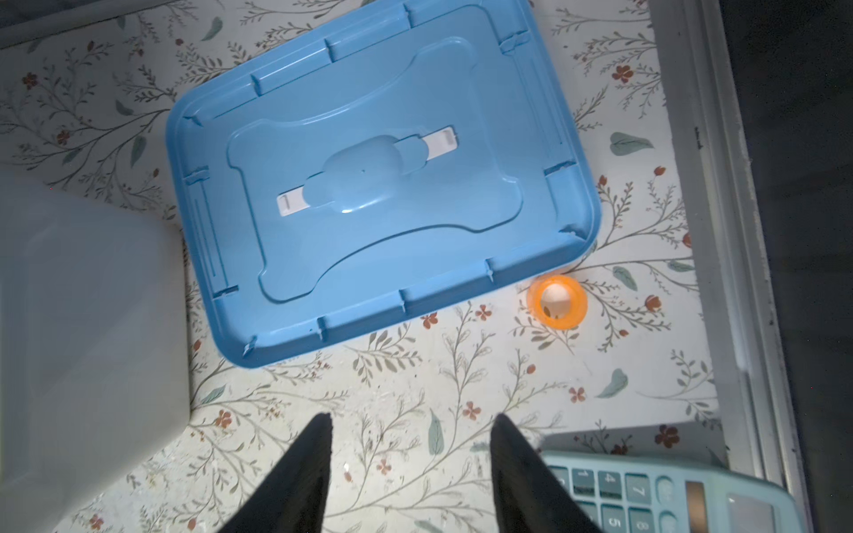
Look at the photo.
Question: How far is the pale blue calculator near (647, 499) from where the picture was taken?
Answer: 8 inches

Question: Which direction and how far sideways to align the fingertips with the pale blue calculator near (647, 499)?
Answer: Right 6 inches

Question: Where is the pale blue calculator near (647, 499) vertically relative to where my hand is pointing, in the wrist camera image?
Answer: Down 6 inches

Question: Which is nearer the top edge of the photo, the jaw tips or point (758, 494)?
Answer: The jaw tips

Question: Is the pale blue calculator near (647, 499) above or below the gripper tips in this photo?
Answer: Below

